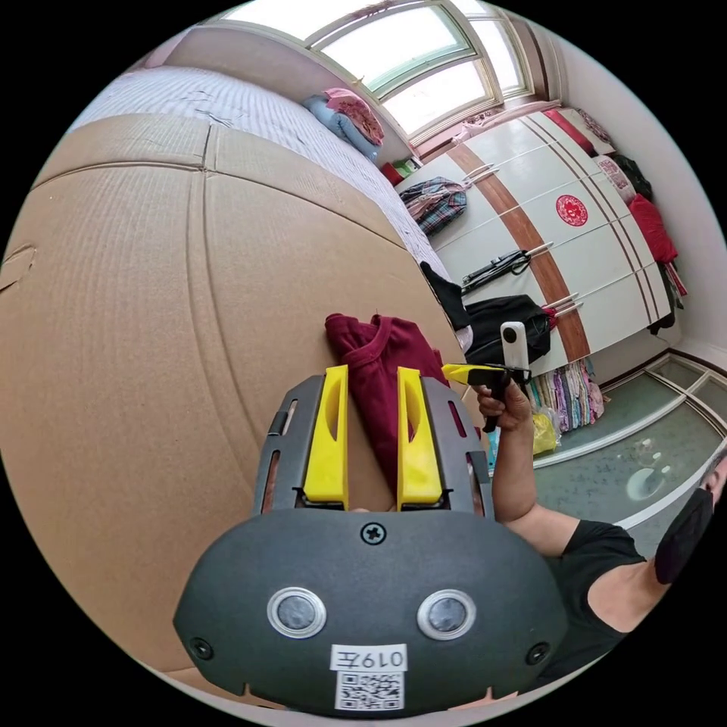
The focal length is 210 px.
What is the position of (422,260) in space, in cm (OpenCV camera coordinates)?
(33.2, -68.2, 119.8)

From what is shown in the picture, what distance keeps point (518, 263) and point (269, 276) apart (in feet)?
9.589

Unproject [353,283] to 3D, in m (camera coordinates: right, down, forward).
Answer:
(-0.033, -0.183, 0.430)

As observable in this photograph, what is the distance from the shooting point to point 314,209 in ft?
1.457

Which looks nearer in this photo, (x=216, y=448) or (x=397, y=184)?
(x=216, y=448)

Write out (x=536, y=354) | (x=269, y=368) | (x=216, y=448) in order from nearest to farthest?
(x=216, y=448) < (x=269, y=368) < (x=536, y=354)

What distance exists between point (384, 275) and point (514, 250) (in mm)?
2681

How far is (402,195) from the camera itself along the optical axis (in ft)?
7.823

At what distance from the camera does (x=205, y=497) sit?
0.473 feet

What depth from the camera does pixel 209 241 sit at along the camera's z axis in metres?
0.225

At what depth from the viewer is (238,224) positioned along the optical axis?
26.8 cm

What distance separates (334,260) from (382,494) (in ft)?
1.482

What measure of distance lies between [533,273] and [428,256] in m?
1.807

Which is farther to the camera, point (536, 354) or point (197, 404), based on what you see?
point (536, 354)

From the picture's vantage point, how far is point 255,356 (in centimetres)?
23.5

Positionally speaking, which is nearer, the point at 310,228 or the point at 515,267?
the point at 310,228

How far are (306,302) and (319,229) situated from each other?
9.65 inches

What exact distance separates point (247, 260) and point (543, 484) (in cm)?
295.0

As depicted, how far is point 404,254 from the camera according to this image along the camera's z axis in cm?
79.9

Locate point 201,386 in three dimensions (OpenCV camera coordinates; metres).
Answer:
(-0.176, 0.018, 0.183)

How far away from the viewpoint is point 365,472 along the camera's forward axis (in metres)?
0.284

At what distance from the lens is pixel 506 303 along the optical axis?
7.010 feet

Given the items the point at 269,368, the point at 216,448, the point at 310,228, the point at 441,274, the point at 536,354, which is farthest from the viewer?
the point at 536,354
